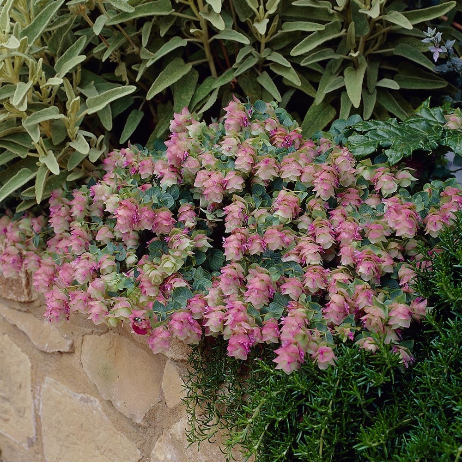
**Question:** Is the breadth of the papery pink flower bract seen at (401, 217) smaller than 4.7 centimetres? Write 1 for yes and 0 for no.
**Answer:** 1

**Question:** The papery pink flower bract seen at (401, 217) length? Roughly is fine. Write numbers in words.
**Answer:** four centimetres

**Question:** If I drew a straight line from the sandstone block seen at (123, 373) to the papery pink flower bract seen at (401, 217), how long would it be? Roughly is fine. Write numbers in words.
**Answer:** thirty-six centimetres

